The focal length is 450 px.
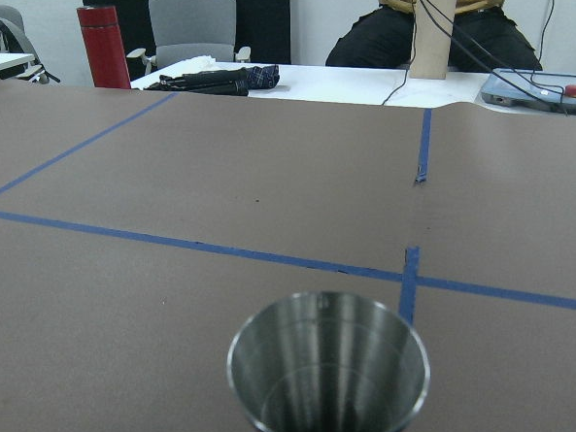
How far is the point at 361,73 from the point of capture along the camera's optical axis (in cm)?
126.1

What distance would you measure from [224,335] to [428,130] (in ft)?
1.347

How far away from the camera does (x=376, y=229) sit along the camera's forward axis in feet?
1.236

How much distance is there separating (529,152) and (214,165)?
13.88 inches

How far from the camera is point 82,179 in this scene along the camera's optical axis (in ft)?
1.568

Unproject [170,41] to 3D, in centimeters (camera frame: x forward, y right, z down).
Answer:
(231.5, -59.8, -89.0)

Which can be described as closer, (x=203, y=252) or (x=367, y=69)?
(x=203, y=252)

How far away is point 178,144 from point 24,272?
10.22 inches

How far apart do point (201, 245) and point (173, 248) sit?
22mm

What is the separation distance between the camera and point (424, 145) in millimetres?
533

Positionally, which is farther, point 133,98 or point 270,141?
point 133,98

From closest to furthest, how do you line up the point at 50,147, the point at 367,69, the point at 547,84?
the point at 50,147 < the point at 547,84 < the point at 367,69

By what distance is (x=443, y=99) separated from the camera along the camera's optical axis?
3.392 feet

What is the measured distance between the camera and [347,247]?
0.355 m

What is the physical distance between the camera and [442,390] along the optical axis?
0.237 metres

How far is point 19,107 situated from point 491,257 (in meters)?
0.716

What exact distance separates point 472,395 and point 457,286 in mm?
91

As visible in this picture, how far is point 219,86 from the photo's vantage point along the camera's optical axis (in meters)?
1.033

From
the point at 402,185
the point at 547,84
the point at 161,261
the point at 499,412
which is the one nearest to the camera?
the point at 499,412

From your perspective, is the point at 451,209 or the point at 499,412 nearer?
the point at 499,412

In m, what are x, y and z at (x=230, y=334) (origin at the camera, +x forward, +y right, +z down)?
(0.277, -0.035, 0.073)

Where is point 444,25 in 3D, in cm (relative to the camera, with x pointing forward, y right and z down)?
(112.1, 38.8, -47.2)

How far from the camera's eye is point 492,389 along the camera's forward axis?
236 mm
